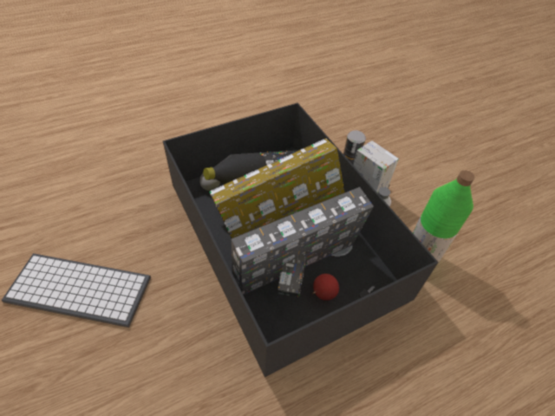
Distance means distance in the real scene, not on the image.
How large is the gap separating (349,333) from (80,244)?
27.58 inches

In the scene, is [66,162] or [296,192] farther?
[66,162]

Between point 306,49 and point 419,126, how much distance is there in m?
0.602

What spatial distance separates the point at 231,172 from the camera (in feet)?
3.327

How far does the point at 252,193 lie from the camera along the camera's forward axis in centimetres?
89.6

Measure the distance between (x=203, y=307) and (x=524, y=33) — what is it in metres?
1.902

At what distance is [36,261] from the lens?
38.63 inches

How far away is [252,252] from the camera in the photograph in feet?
2.613

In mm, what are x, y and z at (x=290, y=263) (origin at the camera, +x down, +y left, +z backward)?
(123, -28, -900)

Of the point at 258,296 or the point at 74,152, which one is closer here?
the point at 258,296

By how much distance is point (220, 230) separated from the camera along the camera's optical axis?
1080mm

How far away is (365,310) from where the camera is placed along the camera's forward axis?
848 millimetres

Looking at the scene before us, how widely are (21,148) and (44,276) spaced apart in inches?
19.98

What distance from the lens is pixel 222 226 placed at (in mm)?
1089

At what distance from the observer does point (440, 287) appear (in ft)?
3.295

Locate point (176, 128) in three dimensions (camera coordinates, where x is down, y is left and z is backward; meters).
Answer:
(-0.260, 0.332, -1.339)
